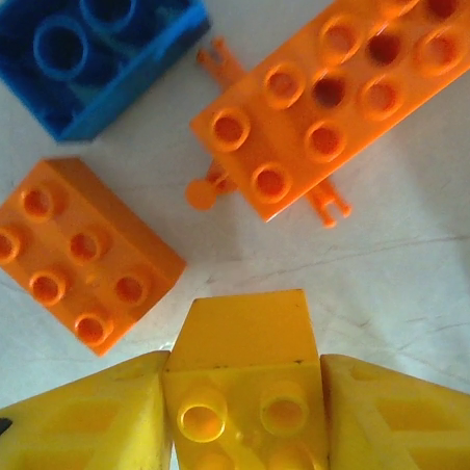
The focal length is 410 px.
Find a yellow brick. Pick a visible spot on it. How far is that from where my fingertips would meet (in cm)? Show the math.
Where the fingertips would meet: pixel (247, 376), depth ≈ 9.3 cm
Yellow brick: pixel (243, 392), depth ≈ 7.9 cm
Forward = object depth − fingertip depth = 7.9 − 9.3 = -1.4 cm
Right of the fingertips ≈ -0.1 cm
Down from the fingertips ≈ -0.2 cm
Distance = √(forward² + right² + down²) = √((-1.4)² + (-0.1)² + (-0.2)²) = 1.4 cm
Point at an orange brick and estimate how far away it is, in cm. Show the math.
Position in the image: (63, 235)
Opposite edges: (16, 190), (143, 314)
Size in the image = √((143 − 16)² + (314 − 190)²) = 177 px
Real size ≈ 4.6 cm
Distance from the camera = focal length × real size ÷ size in the image = 410 × 4.6 ÷ 177 = 10.7 cm
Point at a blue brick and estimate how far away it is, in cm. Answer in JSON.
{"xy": [77, 43], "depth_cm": 10.2}
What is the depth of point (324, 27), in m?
0.091
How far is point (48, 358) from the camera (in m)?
0.136
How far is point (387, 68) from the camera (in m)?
0.095
